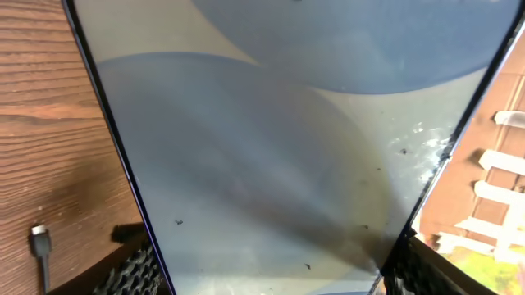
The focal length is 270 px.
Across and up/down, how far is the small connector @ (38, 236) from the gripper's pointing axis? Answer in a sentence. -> To line the gripper up with the small connector @ (38, 236) in its own frame, it should move 18.6 cm left and 9.0 cm down.
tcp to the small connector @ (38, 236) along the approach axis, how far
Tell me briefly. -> Close to 9.3 cm.
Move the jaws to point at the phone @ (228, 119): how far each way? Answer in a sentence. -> Move the gripper 0.7 cm left and 5.1 cm up.
